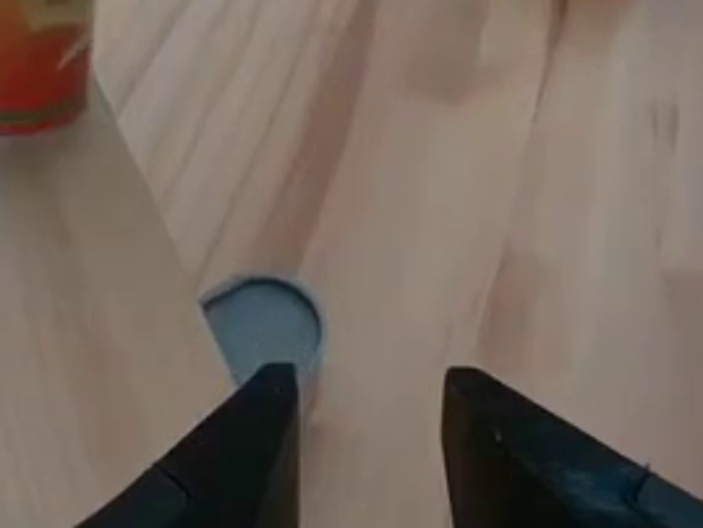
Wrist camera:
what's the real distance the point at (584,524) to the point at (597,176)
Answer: 49.6 centimetres.
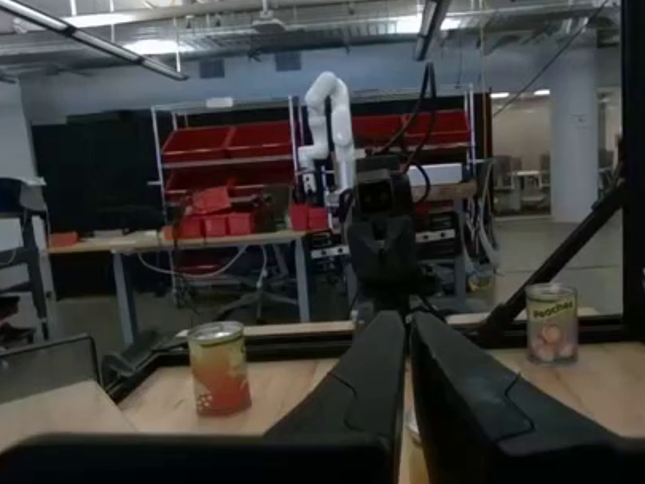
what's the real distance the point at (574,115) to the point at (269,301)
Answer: 339.0 centimetres.
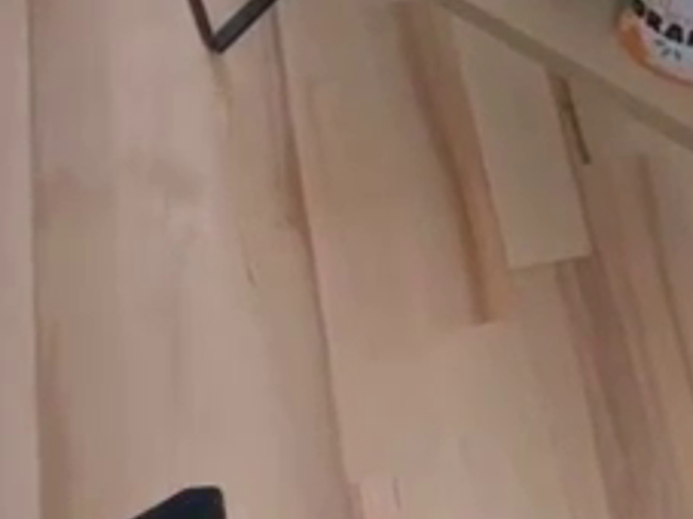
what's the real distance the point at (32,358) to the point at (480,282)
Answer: 21.8 centimetres.
